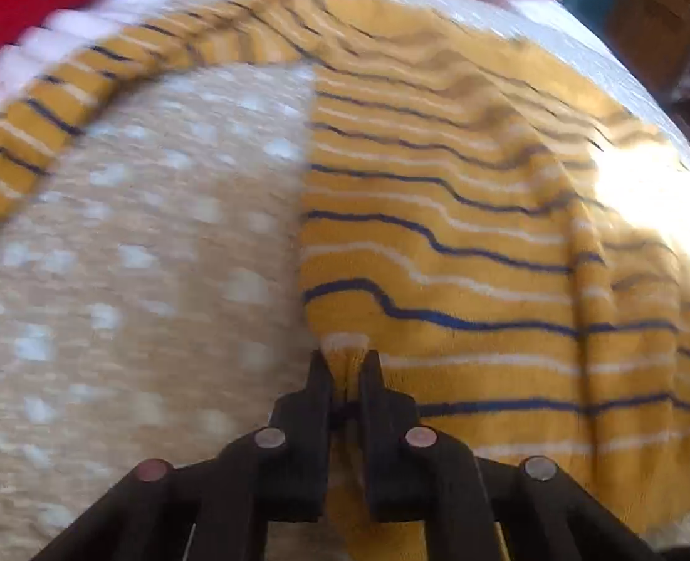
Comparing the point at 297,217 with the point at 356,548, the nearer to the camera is the point at 356,548.
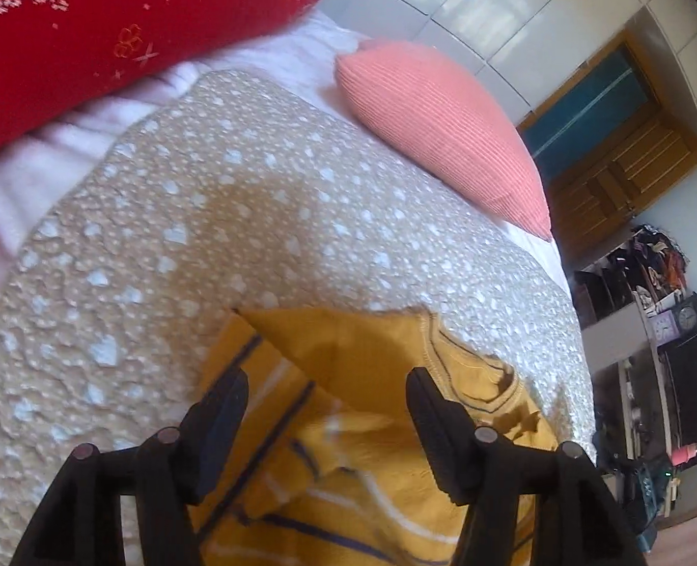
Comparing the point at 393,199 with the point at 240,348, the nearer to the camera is the point at 240,348.
